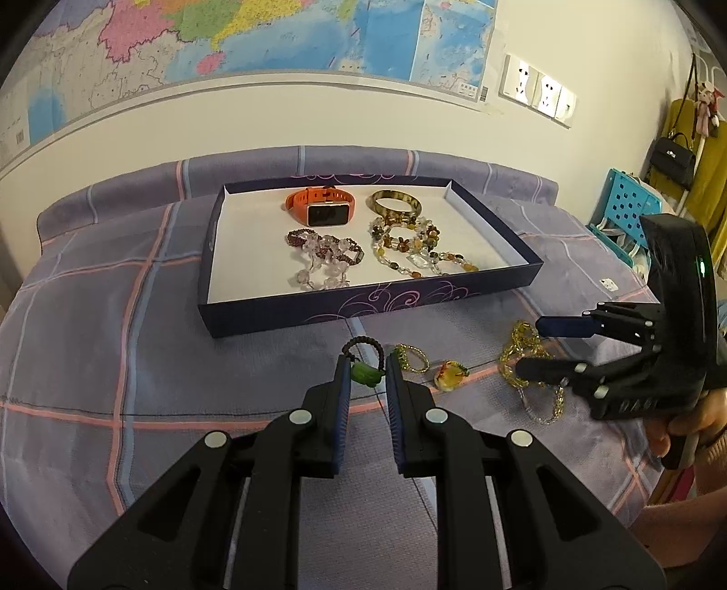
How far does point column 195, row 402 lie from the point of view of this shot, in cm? about 13.0cm
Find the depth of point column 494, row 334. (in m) about 0.203m
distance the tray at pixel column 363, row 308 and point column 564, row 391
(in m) about 0.171m
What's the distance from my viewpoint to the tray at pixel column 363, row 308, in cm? about 19.3cm
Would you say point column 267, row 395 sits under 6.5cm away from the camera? no
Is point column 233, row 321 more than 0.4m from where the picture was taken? no
